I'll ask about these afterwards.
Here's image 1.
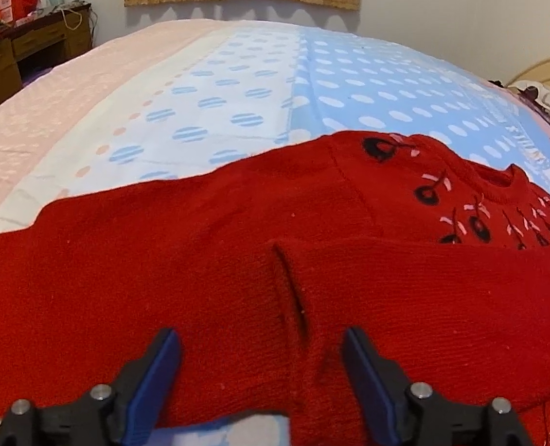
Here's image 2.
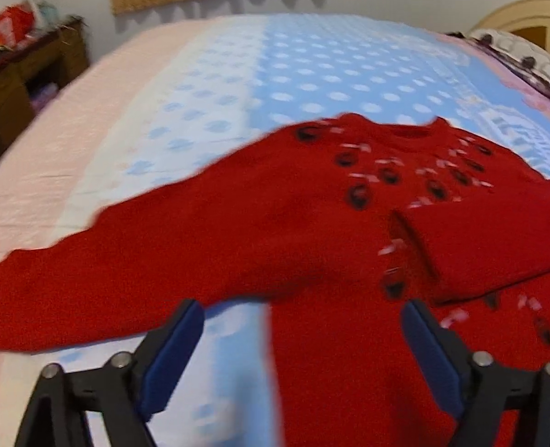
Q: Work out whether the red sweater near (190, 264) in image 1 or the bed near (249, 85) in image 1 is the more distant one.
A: The bed.
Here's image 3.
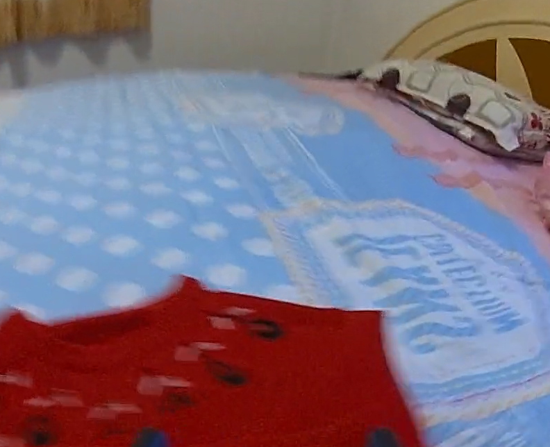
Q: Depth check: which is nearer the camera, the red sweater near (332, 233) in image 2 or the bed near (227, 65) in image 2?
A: The red sweater.
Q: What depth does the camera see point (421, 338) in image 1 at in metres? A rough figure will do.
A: 0.11 meters.
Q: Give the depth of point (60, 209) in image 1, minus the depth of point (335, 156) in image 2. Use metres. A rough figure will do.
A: -0.14 meters.
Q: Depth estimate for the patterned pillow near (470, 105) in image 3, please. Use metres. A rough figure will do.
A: 0.95 meters.
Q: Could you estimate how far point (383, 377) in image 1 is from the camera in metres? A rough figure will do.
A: 0.08 meters.
